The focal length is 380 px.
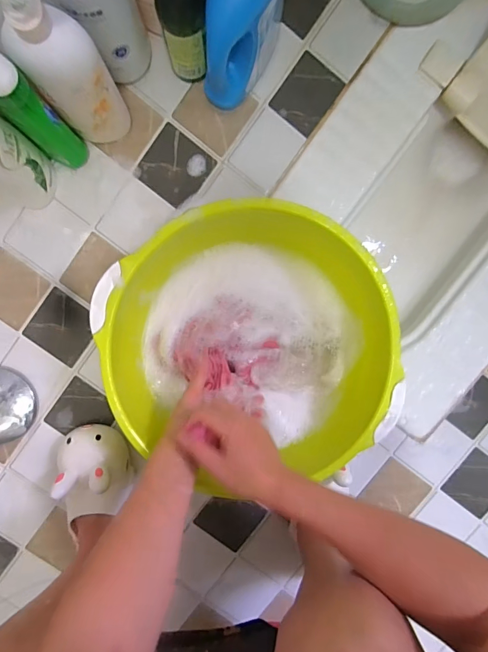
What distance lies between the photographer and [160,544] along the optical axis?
0.344 m

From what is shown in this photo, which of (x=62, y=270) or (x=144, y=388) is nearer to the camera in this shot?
(x=144, y=388)

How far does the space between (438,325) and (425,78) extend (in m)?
0.372

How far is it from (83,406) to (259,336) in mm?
314

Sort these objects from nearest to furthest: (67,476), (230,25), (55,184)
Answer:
(230,25) < (67,476) < (55,184)

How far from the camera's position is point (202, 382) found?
0.483 m

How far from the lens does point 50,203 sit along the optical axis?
0.591m

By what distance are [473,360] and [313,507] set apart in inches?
16.94

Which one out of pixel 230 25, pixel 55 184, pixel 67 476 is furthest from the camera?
pixel 55 184

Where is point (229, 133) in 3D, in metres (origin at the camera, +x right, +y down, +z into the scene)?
(-0.022, -0.285, 0.602)

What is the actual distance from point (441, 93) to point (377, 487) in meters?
0.637

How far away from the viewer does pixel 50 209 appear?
59.2cm

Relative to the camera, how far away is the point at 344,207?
0.615 meters

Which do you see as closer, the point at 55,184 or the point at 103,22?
the point at 103,22

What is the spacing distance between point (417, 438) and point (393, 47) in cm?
60.0

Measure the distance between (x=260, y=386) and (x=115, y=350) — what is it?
21.8 cm

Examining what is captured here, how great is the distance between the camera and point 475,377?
61.9 centimetres

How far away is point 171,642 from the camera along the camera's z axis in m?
0.494

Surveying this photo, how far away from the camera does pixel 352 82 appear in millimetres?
602

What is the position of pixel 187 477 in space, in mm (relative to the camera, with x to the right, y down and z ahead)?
(-64, 172, 409)

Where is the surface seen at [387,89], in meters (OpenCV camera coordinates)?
(0.215, -0.350, 0.607)

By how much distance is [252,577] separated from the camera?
0.619 m

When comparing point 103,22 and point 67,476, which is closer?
point 103,22
